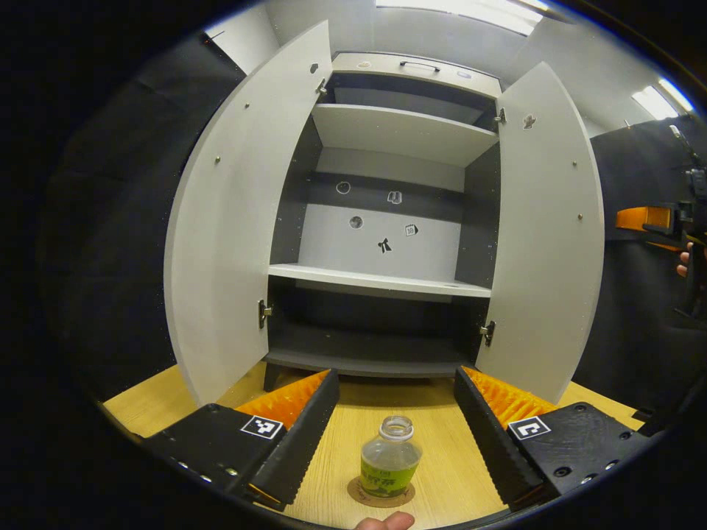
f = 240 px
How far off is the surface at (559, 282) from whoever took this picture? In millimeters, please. Approx. 239mm
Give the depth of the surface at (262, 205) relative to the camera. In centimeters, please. Approx. 35.2cm
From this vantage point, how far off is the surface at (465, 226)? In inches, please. Approx. 25.0in
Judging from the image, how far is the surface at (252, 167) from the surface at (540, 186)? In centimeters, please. Approx. 45.7cm
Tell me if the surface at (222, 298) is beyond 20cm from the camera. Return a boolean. True
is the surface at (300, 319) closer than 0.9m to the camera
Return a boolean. True
